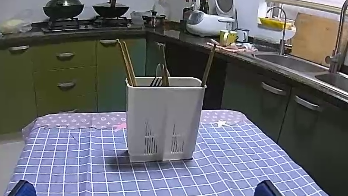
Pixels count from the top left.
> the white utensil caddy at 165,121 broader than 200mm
No
